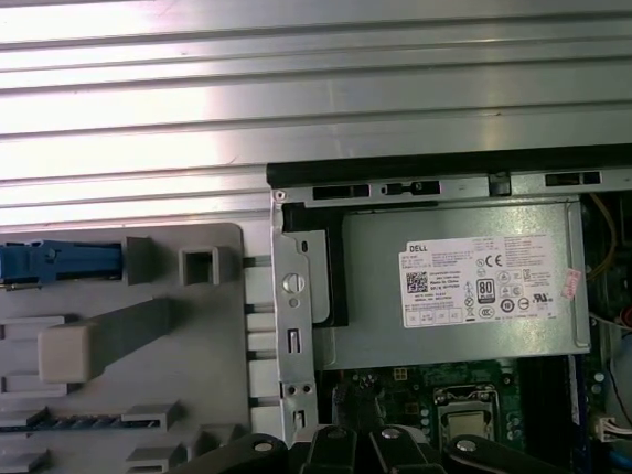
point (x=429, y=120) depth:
0.375m.
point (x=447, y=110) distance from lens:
0.374m.
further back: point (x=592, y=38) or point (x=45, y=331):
Point (x=592, y=38).
